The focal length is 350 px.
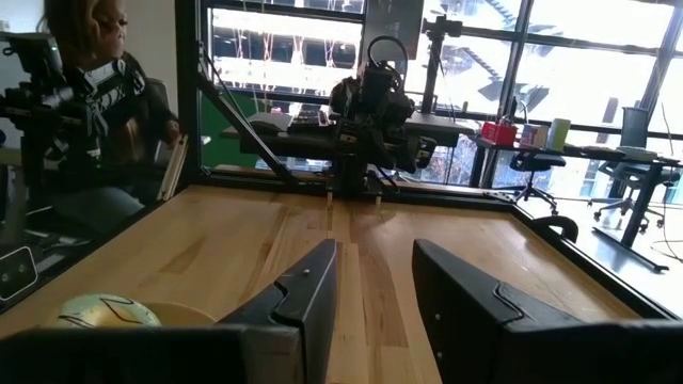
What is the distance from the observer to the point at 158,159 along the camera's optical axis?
82.2 centimetres

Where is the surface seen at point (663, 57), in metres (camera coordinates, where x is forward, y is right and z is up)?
(3.225, 2.952, 1.283)

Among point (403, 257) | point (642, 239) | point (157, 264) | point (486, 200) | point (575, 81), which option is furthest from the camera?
point (575, 81)

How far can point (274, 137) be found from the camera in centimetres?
103.5

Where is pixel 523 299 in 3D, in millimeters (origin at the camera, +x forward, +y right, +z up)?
(66, 34, -20)

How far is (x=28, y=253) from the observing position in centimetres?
35.1

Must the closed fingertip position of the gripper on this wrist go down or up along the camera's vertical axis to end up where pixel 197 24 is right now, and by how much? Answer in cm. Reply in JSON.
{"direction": "up", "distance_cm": 33.9}

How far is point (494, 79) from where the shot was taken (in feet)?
10.947

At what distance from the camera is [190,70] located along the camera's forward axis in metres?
0.664

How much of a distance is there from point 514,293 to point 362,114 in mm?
576

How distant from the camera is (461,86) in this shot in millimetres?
3357

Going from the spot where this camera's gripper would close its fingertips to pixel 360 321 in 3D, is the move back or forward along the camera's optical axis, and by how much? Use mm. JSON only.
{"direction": "forward", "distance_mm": 258}

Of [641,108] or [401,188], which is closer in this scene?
[401,188]

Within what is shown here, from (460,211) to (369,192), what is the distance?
0.652 ft

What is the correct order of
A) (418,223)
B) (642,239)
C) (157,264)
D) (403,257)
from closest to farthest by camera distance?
(157,264) → (403,257) → (418,223) → (642,239)

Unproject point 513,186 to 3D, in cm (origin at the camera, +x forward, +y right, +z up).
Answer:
(352.9, 168.5, 7.4)

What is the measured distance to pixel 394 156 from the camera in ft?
1.964

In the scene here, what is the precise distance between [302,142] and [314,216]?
0.443 metres

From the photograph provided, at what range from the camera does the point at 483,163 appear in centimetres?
316.3

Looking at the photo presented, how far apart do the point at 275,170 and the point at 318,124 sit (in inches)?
16.56

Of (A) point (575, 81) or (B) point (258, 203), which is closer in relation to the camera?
(B) point (258, 203)

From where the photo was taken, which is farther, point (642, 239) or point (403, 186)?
point (642, 239)

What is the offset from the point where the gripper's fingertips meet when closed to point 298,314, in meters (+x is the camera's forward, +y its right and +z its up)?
(-0.048, -0.020, -0.003)

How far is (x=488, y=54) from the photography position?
327.5cm

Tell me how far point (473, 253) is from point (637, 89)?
3994mm

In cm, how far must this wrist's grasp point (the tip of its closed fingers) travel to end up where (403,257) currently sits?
42.0

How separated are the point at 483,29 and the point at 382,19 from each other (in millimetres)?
2550
